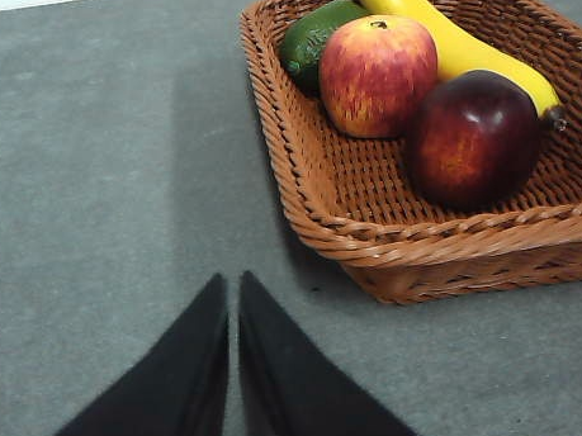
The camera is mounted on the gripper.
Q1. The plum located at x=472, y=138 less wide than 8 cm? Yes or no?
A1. yes

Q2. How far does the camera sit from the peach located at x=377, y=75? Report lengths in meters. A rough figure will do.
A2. approximately 0.32 m

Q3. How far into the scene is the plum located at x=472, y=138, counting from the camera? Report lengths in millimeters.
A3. approximately 265 mm

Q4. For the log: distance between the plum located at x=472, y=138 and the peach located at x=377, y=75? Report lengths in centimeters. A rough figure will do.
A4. approximately 7 cm

